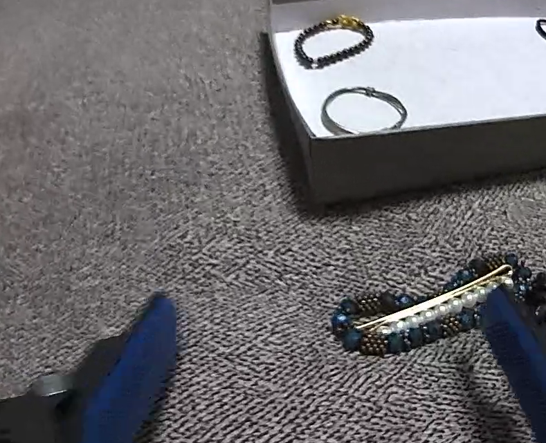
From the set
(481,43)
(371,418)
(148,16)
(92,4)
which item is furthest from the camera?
(92,4)

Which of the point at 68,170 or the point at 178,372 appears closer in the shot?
the point at 178,372

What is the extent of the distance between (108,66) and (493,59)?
274 millimetres

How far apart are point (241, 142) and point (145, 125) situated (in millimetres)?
58

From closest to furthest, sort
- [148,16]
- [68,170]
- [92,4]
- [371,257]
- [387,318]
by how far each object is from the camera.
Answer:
[387,318] → [371,257] → [68,170] → [148,16] → [92,4]

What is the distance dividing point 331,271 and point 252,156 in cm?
7.4

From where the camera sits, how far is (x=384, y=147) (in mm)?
156

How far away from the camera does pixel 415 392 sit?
0.117 m

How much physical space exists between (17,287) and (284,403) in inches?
4.72

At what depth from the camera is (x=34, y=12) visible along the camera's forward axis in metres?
0.390

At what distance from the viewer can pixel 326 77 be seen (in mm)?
249

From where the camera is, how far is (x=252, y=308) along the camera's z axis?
0.147 m

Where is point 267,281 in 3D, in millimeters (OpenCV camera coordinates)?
(-2, 22, 155)

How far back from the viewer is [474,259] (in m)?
0.150

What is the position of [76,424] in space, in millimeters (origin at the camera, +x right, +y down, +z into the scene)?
(-36, 37, 65)

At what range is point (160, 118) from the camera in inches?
8.95

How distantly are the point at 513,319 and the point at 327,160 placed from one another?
0.305ft

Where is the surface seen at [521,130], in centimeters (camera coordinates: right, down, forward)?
(10.5, -3.7, 15.6)

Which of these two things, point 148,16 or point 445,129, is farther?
point 148,16

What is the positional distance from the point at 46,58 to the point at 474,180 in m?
0.327

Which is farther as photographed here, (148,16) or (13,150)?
(148,16)

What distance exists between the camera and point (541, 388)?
0.224 feet

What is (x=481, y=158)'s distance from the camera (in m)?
0.166
